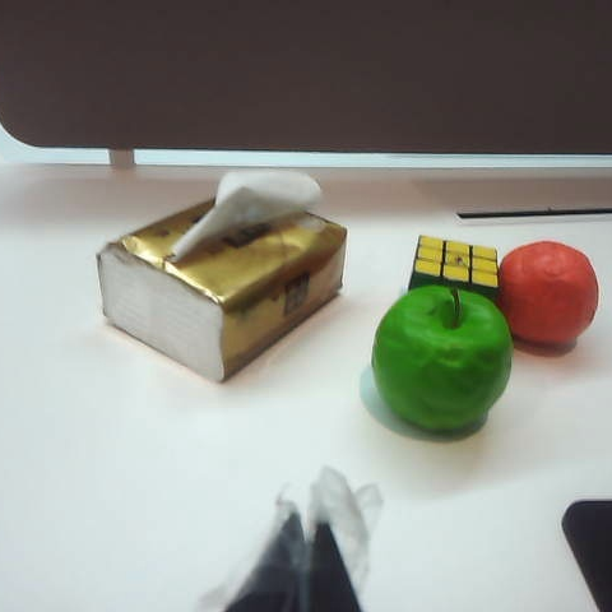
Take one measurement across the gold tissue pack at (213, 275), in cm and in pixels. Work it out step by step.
True span: about 13.4 cm
Edge pixels: (134, 336), (295, 213)
Span in pixels = sqrt((295 - 134)^2 + (336 - 213)^2) = 203 px
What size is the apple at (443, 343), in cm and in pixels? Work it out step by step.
True span: about 8.0 cm
Edge pixels: (428, 430), (454, 288)
Span in pixels = sqrt((454 - 428)^2 + (430 - 288)^2) = 144 px
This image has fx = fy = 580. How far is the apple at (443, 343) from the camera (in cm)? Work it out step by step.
Distance from the camera = focal length * true span / span in pixels = 580 * 8.0 / 144 = 32.2 cm
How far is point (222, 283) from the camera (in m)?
0.327
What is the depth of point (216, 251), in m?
0.350
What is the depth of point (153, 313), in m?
0.346
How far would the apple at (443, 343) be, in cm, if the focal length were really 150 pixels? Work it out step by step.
Distance from the camera = focal length * true span / span in pixels = 150 * 8.0 / 144 = 8.3 cm
